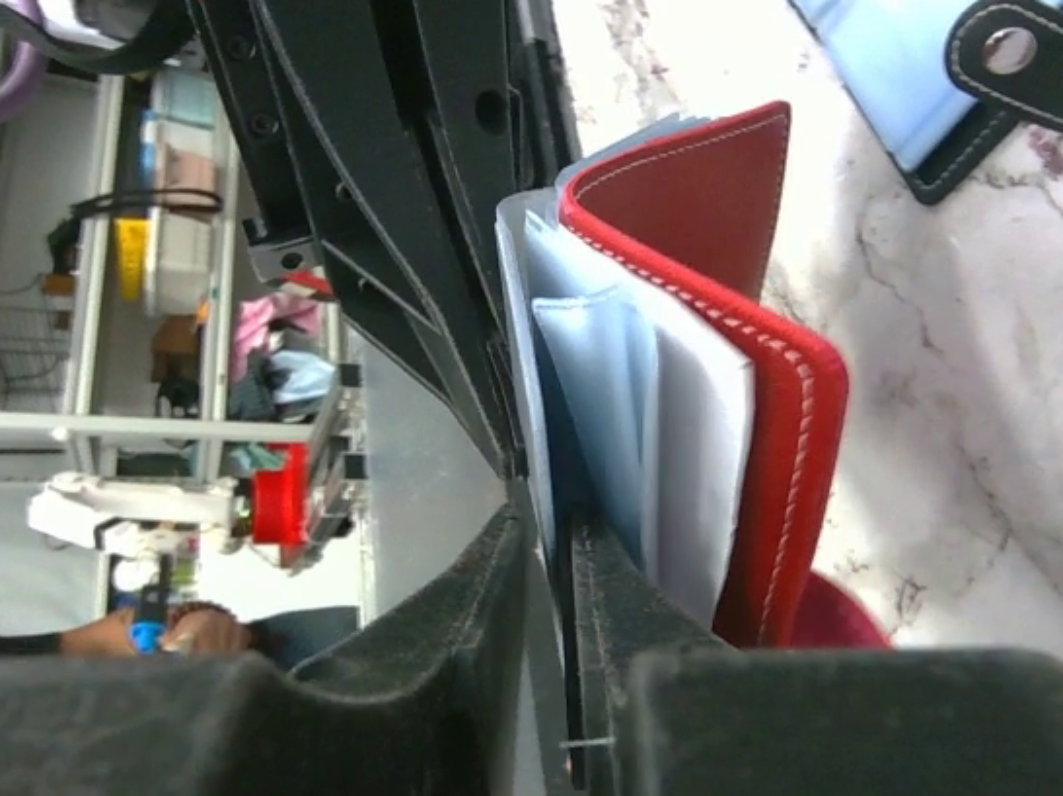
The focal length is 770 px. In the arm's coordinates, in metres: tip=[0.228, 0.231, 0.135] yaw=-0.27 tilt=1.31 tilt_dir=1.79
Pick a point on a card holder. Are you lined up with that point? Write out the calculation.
Card holder: pixel (953, 47)
Where the gripper would land if lowered vertically: (959, 521)
Gap right in the picture ≈ 0.041 m
Gap up in the picture ≈ 0.104 m
Picture right, in the arm's axes = (cos(yaw), sin(yaw)) = (cos(-0.27), sin(-0.27)) = (0.964, -0.267)
Picture up, in the arm's axes = (-sin(yaw), cos(yaw)) = (0.267, 0.964)
Move = gap right × picture right + gap up × picture up = 0.041 × (0.964, -0.267) + 0.104 × (0.267, 0.964) = (0.067, 0.089) m
New position = tip + move = (0.228, 0.231) + (0.067, 0.089) = (0.295, 0.320) m
Distance to move = √(0.067² + 0.089²) = 0.111 m
Lined up (within 0.02 m)? 0.111 ≥ 0.02, so no
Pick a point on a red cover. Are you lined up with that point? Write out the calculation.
Red cover: pixel (680, 207)
Where the gripper would land if lowered vertically: (959, 521)
Gap right in the picture ≈ 0.012 m (as if seen from straight overhead; perspective puts the point's pixel left of the landing spot)
Gap up in the picture ≈ 0.067 m
Picture right, in the arm's axes = (cos(yaw), sin(yaw)) = (cos(-0.27), sin(-0.27)) = (0.964, -0.267)
Picture up, in the arm's axes = (-sin(yaw), cos(yaw)) = (0.267, 0.964)
Move = gap right × picture right + gap up × picture up = 0.012 × (0.964, -0.267) + 0.067 × (0.267, 0.964) = (0.029, 0.061) m
New position = tip + move = (0.228, 0.231) + (0.029, 0.061) = (0.257, 0.292) m
Distance to move = √(0.029² + 0.061²) = 0.068 m
Lined up (within 0.02 m)? 0.068 ≥ 0.02, so no
